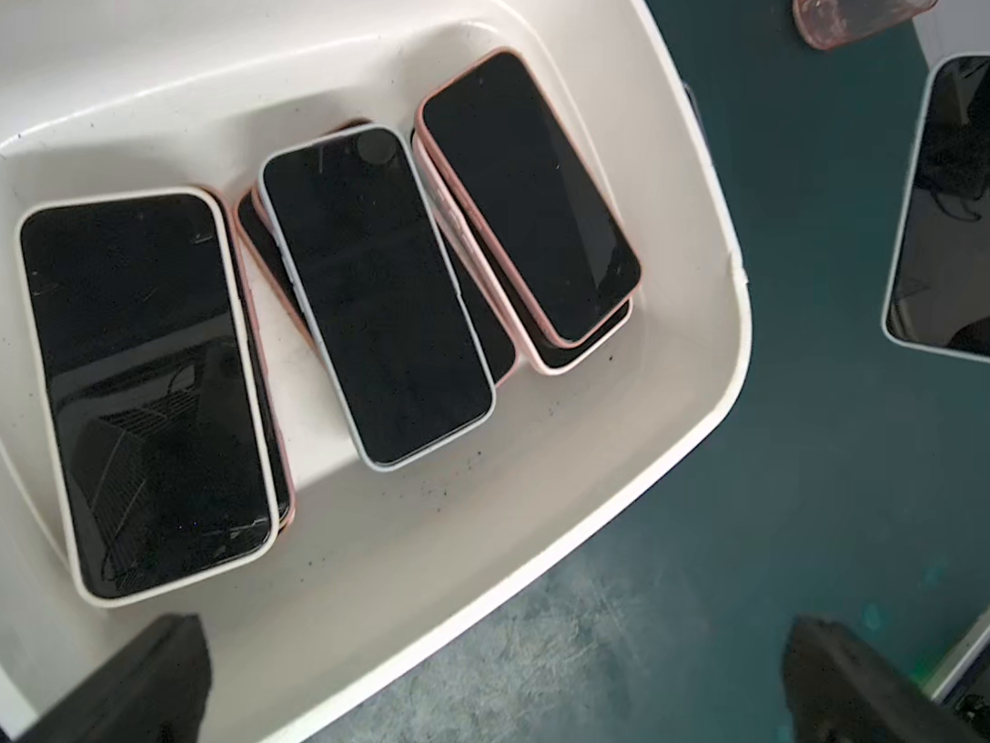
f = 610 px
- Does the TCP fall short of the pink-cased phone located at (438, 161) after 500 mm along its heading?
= No.
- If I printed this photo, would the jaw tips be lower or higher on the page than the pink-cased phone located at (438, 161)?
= Lower.
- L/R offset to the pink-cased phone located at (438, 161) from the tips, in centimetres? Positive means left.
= 3.0
